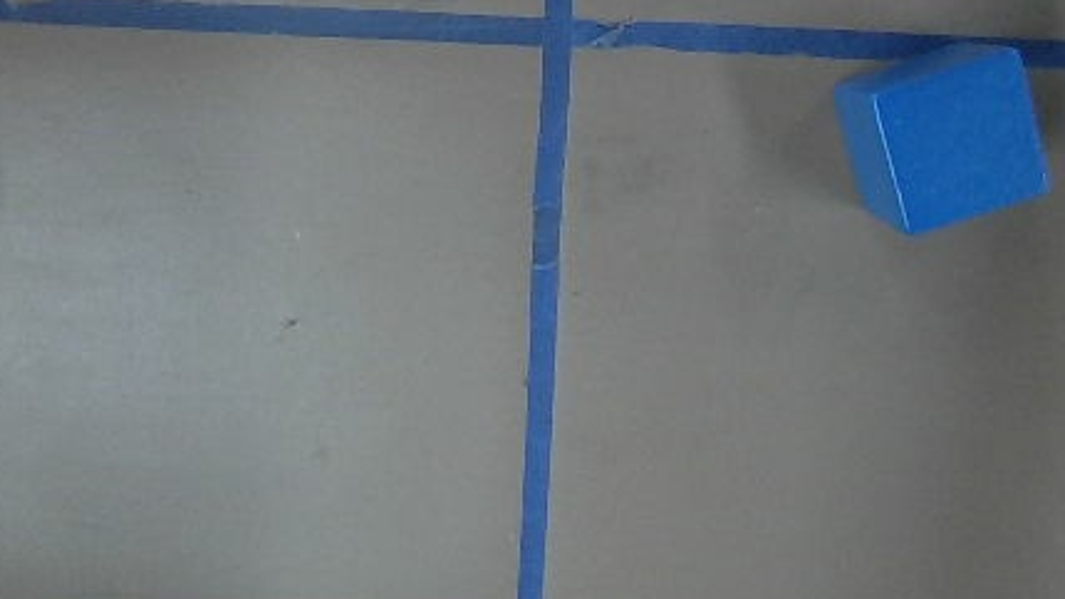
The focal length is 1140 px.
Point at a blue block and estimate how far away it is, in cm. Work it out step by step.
Location: (939, 127)
Endpoints: (920, 57), (968, 219)
Apparent span = √((968 − 920)² + (219 − 57)²) = 169 px
Real span ≈ 5.6 cm
Depth = focal length × real span ÷ apparent span = 1140 × 5.6 ÷ 169 = 37.8 cm
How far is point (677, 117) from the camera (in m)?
0.414
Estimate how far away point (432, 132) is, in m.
0.412
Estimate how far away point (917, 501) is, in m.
0.455
